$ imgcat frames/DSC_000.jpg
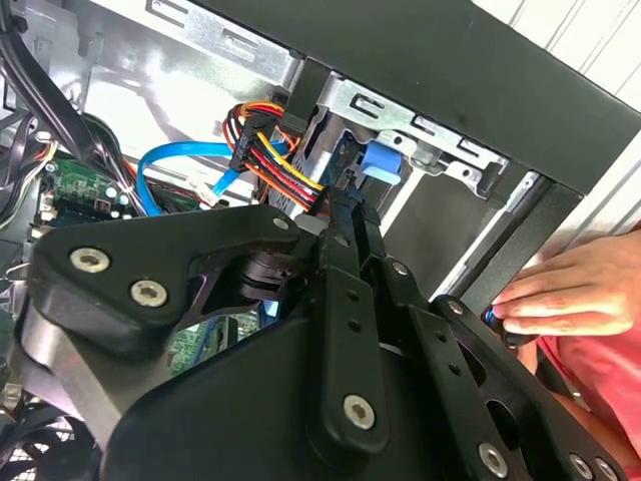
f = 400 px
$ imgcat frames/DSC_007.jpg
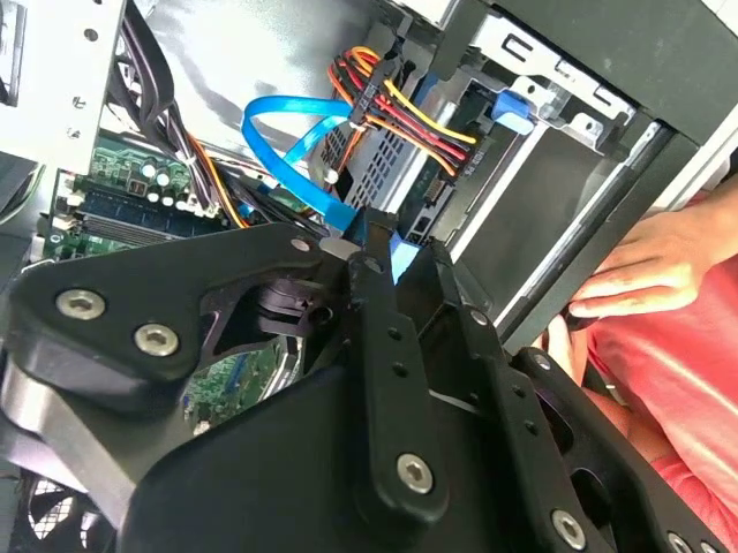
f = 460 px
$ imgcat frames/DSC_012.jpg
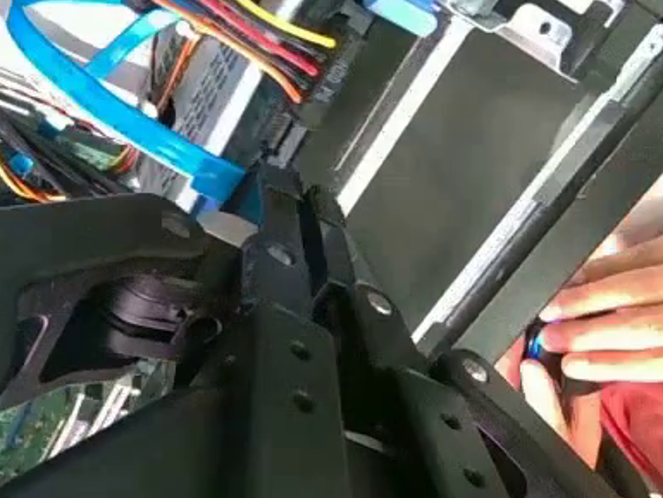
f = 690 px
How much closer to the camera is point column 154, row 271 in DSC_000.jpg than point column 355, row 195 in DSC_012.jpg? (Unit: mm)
116 mm
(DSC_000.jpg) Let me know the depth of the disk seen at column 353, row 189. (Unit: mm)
169 mm
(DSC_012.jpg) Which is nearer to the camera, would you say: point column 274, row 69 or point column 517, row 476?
point column 517, row 476
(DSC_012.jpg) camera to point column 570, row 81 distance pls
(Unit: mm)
196 mm
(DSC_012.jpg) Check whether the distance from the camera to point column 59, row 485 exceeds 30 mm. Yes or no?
yes
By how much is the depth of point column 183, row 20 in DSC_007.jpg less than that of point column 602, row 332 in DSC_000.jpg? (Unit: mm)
104 mm
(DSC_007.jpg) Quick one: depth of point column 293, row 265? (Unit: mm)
103 mm
